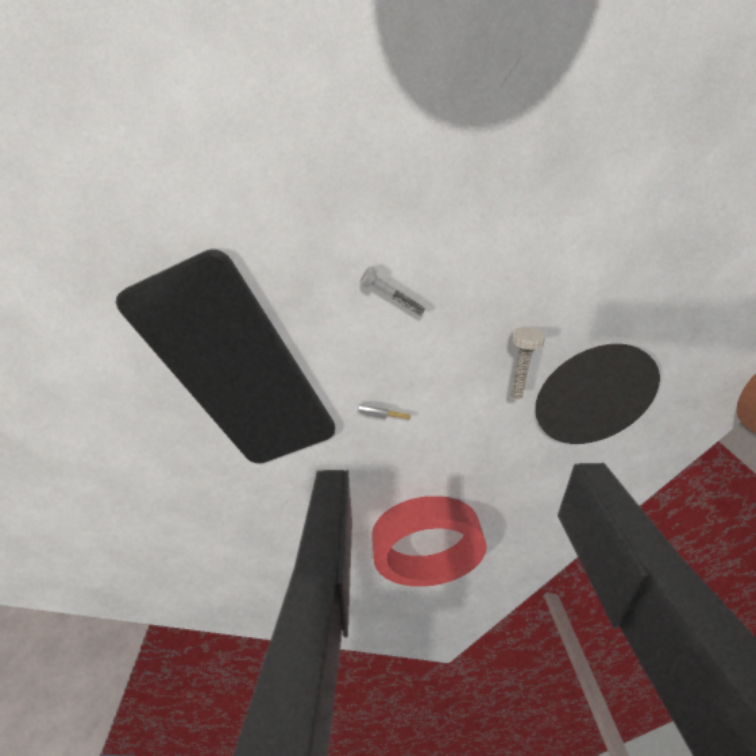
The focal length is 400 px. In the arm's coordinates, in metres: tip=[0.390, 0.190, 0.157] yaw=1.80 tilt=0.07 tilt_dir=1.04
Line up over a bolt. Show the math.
Bolt: pixel (389, 290)
Spot straight below the gripper: (399, 300)
Gap right in the image ≈ -0.007 m
Gap up in the image ≈ 0.010 m
Image right, in the arm's axes = (cos(yaw), sin(yaw)) = (cos(1.80), sin(1.80)) = (-0.227, 0.974)
Image up, in the arm's axes = (-sin(yaw), cos(yaw)) = (-0.974, -0.227)
Move = gap right × image right + gap up × image up = -0.007 × (-0.227, 0.974) + 0.010 × (-0.974, -0.227) = (-0.008, -0.009) m
Goal = tip + move = (0.390, 0.190) + (-0.008, -0.009) = (0.382, 0.181) m
Distance to move = √((-0.008)² + (-0.009)²) = 0.012 m
Already lined up (within 0.02 m)? 0.012 < 0.02, so yes
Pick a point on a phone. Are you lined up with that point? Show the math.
Phone: pixel (227, 355)
Spot straight below the gripper: (399, 300)
Gap right in the image ≈ -0.105 m
Gap up in the image ≈ -0.028 m
Image right, in the arm's axes = (cos(yaw), sin(yaw)) = (cos(1.80), sin(1.80)) = (-0.227, 0.974)
Image up, in the arm's axes = (-sin(yaw), cos(yaw)) = (-0.974, -0.227)
Move = gap right × image right + gap up × image up = -0.105 × (-0.227, 0.974) + (-0.028) × (-0.974, -0.227) = (0.051, -0.096) m
Goal = tip + move = (0.390, 0.190) + (0.051, -0.096) = (0.441, 0.094) m
Distance to move = √(0.051² + (-0.096)²) = 0.109 m
Lined up (within 0.02 m)? 0.109 ≥ 0.02, so no
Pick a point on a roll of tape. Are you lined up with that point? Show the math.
Roll of tape: pixel (435, 563)
Spot straight below the gripper: (399, 300)
Gap right in the image ≈ 0.038 m
Gap up in the image ≈ -0.266 m
Image right, in the arm's axes = (cos(yaw), sin(yaw)) = (cos(1.80), sin(1.80)) = (-0.227, 0.974)
Image up, in the arm's axes = (-sin(yaw), cos(yaw)) = (-0.974, -0.227)
Move = gap right × image right + gap up × image up = 0.038 × (-0.227, 0.974) + (-0.266) × (-0.974, -0.227) = (0.250, 0.097) m
Goal = tip + move = (0.390, 0.190) + (0.250, 0.097) = (0.640, 0.287) m
Distance to move = √(0.250² + 0.097²) = 0.268 m
Lined up (within 0.02 m)? 0.268 ≥ 0.02, so no
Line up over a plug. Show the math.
Plug: pixel (380, 412)
Spot straight below the gripper: (399, 300)
Gap right in the image ≈ -0.013 m
Gap up in the image ≈ -0.078 m
Image right, in the arm's axes = (cos(yaw), sin(yaw)) = (cos(1.80), sin(1.80)) = (-0.227, 0.974)
Image up, in the arm's axes = (-sin(yaw), cos(yaw)) = (-0.974, -0.227)
Move = gap right × image right + gap up × image up = -0.013 × (-0.227, 0.974) + (-0.078) × (-0.974, -0.227) = (0.079, 0.005) m
Goal = tip + move = (0.390, 0.190) + (0.079, 0.005) = (0.469, 0.195) m
Distance to move = √(0.079² + 0.005²) = 0.079 m
Already lined up (within 0.02 m)? 0.079 ≥ 0.02, so no
